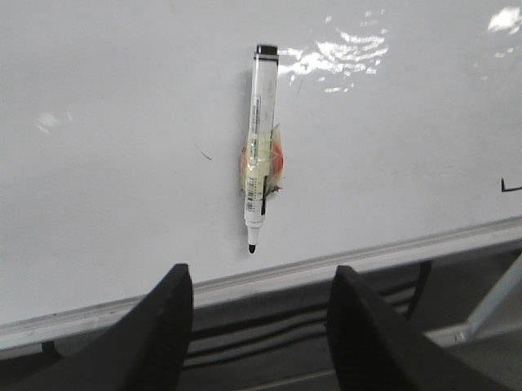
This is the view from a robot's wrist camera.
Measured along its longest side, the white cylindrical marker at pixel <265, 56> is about 14.4 centimeters.
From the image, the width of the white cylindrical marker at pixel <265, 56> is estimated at 1.5 centimeters.
